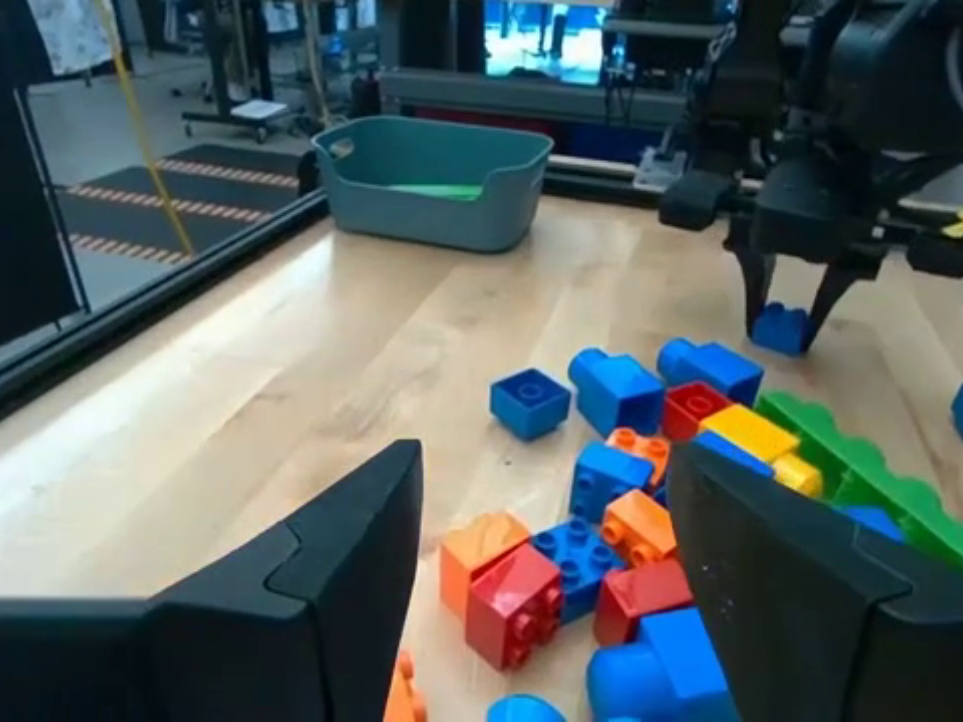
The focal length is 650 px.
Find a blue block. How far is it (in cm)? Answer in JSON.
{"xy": [526, 398], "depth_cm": 34.4}
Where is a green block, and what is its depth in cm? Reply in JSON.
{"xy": [861, 484], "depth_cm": 28.8}
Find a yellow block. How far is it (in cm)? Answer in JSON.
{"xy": [735, 422], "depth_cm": 31.8}
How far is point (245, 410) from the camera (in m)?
0.361
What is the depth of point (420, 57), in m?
2.271
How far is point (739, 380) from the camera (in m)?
0.351
